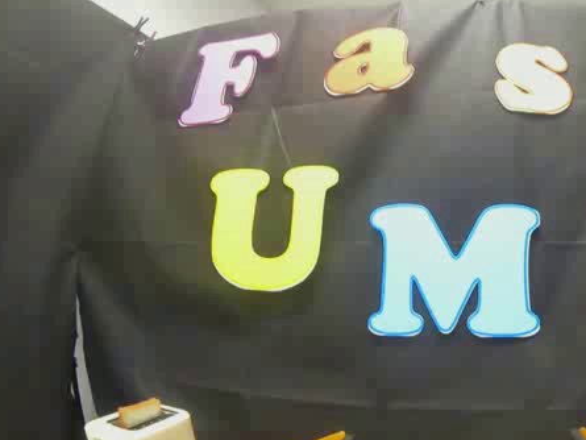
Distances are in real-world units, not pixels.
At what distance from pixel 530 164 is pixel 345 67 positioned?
0.518 metres

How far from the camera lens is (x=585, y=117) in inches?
28.75

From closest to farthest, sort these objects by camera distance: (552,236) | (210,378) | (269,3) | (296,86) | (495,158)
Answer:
(552,236)
(495,158)
(210,378)
(296,86)
(269,3)

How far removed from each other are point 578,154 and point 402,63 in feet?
1.549

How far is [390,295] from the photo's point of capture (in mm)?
795

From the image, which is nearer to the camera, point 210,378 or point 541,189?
point 541,189

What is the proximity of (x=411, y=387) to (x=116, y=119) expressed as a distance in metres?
1.258

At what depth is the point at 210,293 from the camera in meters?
0.973

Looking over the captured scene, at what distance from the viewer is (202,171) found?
108.0 centimetres

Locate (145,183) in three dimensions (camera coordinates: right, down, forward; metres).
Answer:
(-0.422, -0.121, 1.161)

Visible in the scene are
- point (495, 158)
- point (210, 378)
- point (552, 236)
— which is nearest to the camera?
point (552, 236)

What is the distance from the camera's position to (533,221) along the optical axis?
0.717m

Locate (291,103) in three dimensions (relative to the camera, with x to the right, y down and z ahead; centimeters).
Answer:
(-2.0, -32.1, 102.8)

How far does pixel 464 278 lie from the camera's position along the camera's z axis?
745 millimetres

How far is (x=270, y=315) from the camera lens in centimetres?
89.4

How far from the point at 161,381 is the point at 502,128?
3.392 feet

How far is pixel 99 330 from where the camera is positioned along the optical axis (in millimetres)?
1125

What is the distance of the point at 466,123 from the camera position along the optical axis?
832 millimetres

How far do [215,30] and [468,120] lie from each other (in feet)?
2.923

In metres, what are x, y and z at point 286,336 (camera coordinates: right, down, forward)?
(-0.023, 0.269, 0.867)

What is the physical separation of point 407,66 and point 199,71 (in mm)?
623

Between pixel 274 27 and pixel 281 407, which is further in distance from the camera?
pixel 274 27

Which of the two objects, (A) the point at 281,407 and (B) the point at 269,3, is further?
(B) the point at 269,3
